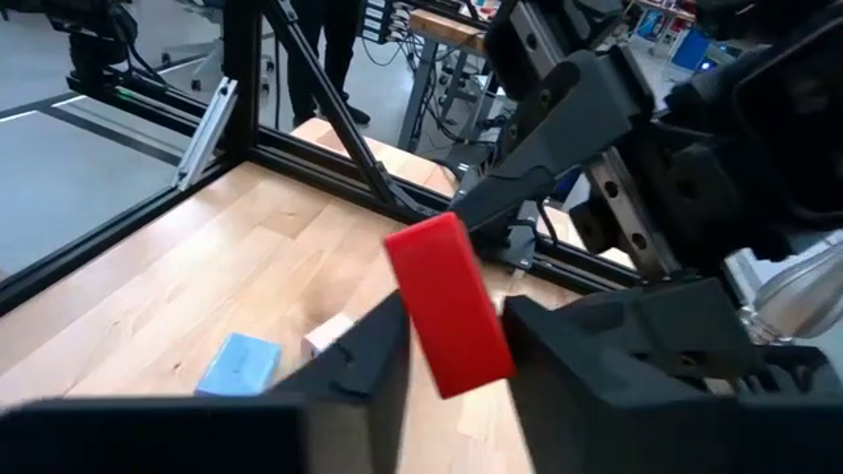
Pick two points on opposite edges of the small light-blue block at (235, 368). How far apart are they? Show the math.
True size ~ 4.6 cm
Edges: (212, 362), (270, 379)
Apparent size = sqrt((270 - 212)**2 + (379 - 362)**2) = 60 px
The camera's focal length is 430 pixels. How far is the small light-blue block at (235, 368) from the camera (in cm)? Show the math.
Distance = focal length * true size / apparent size = 430 * 4.6 / 60 = 33.0 cm
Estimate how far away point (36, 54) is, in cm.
233.9
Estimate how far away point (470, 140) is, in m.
2.646
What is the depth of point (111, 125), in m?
2.010
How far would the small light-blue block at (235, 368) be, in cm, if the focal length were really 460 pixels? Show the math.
Distance = focal length * true size / apparent size = 460 * 4.6 / 60 = 35.3 cm
